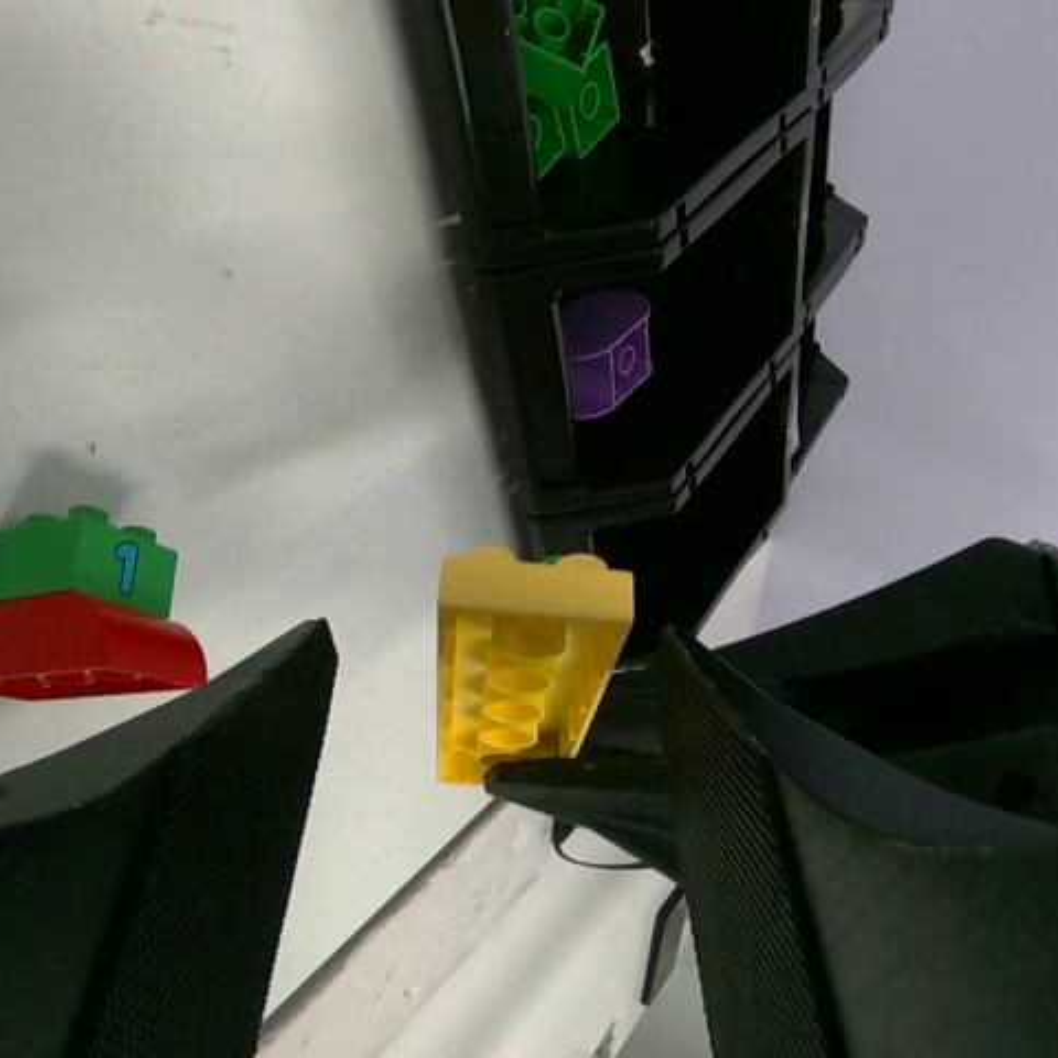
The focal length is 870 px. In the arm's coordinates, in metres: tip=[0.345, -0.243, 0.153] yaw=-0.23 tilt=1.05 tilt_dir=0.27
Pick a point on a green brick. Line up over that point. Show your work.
Green brick: at (78, 552)
Spot straight below the gripper: (482, 634)
Gap right in the image: about -0.009 m
Gap up in the image: about -0.012 m (measured in the arm's xy plane; from this camera angle, the point appears above the landing spot)
Image right, in the arm's axes = (cos(yaw), sin(yaw)) = (cos(-0.23), sin(-0.23)) = (0.974, -0.228)
Image up, in the arm's axes = (-sin(yaw), cos(yaw)) = (0.228, 0.974)
Move = gap right * image right + gap up * image up = -0.009 * (0.974, -0.228) + (-0.012) * (0.228, 0.974) = (-0.012, -0.010) m
Goal = tip + move = (0.345, -0.243) + (-0.012, -0.010) = (0.333, -0.253) m
Length of the move = sqrt((-0.012)^2 + (-0.010)^2) = 0.016 m
Lined up before moving (within 0.02 m)? 0.016 < 0.02, so yes
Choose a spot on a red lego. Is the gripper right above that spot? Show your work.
Red lego: at (69, 644)
Spot straight below the gripper: (482, 634)
Gap right in the image: about -0.021 m
Gap up in the image: about -0.028 m
Image right, in the arm's axes = (cos(yaw), sin(yaw)) = (cos(-0.23), sin(-0.23)) = (0.974, -0.228)
Image up, in the arm's axes = (-sin(yaw), cos(yaw)) = (0.228, 0.974)
Move = gap right * image right + gap up * image up = -0.021 * (0.974, -0.228) + (-0.028) * (0.228, 0.974) = (-0.027, -0.022) m
Goal = tip + move = (0.345, -0.243) + (-0.027, -0.022) = (0.318, -0.265) m
Length of the move = sqrt((-0.027)^2 + (-0.022)^2) = 0.035 m
Lined up (within 0.02 m)? 0.035 >= 0.02, so no
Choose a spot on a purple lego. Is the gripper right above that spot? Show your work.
Purple lego: at (607, 320)
Spot straight below the gripper: (482, 634)
Gap right in the image: about 0.240 m
Gap up in the image: about 0.000 m
Image right, in the arm's axes = (cos(yaw), sin(yaw)) = (cos(-0.23), sin(-0.23)) = (0.974, -0.228)
Image up, in the arm's axes = (-sin(yaw), cos(yaw)) = (0.228, 0.974)
Move = gap right * image right + gap up * image up = 0.240 * (0.974, -0.228) + 0.000 * (0.228, 0.974) = (0.234, -0.055) m
Goal = tip + move = (0.345, -0.243) + (0.234, -0.055) = (0.579, -0.298) m
Length of the move = sqrt(0.234^2 + (-0.055)^2) = 0.240 m
Lined up (within 0.02 m)? 0.240 >= 0.02, so no
